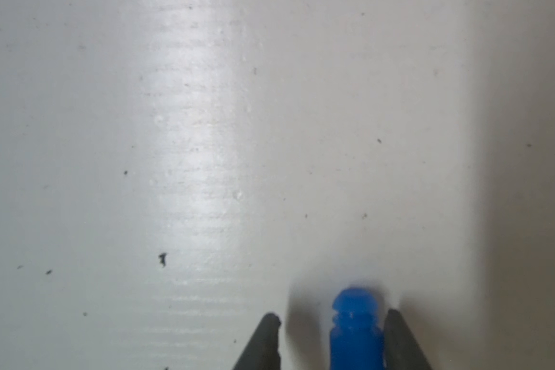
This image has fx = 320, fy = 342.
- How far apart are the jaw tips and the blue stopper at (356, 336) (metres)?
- The gap is 0.010 m.
